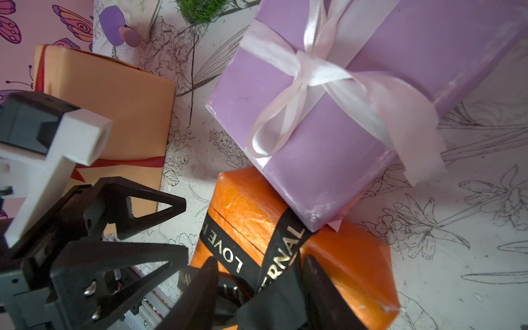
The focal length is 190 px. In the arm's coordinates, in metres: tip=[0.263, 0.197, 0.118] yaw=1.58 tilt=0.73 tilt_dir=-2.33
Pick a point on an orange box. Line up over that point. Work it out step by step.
Orange box: pixel (351, 256)
Going straight down, the gripper lands at: (284, 246)
Offset right in the picture ~ 0.037 m
Offset up in the picture ~ -0.002 m
Picture right, in the arm's axes = (cos(yaw), sin(yaw)) = (cos(1.58), sin(1.58)) = (-0.009, 1.000)
Picture up, in the arm's axes = (-sin(yaw), cos(yaw)) = (-1.000, -0.009)
Move = offset right * picture right + offset up * picture up = 0.037 * (-0.009, 1.000) + (-0.002) * (-1.000, -0.009) = (0.002, 0.037) m
Goal = tip + move = (0.263, 0.197) + (0.002, 0.037) = (0.265, 0.234) m
Distance to move = sqrt(0.002**2 + 0.037**2) = 0.037 m
Lined up before the move (within 0.02 m)? 0.037 >= 0.02, so no
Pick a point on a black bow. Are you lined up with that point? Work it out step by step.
Black bow: pixel (271, 306)
Going straight down, the gripper lands at: (284, 246)
Offset right in the picture ~ -0.002 m
Offset up in the picture ~ -0.027 m
Picture right, in the arm's axes = (cos(yaw), sin(yaw)) = (cos(1.58), sin(1.58)) = (-0.009, 1.000)
Picture up, in the arm's axes = (-sin(yaw), cos(yaw)) = (-1.000, -0.009)
Move = offset right * picture right + offset up * picture up = -0.002 * (-0.009, 1.000) + (-0.027) * (-1.000, -0.009) = (0.027, -0.002) m
Goal = tip + move = (0.263, 0.197) + (0.027, -0.002) = (0.290, 0.195) m
Distance to move = sqrt(0.027**2 + (-0.002)**2) = 0.027 m
Lined up (within 0.02 m)? 0.027 >= 0.02, so no
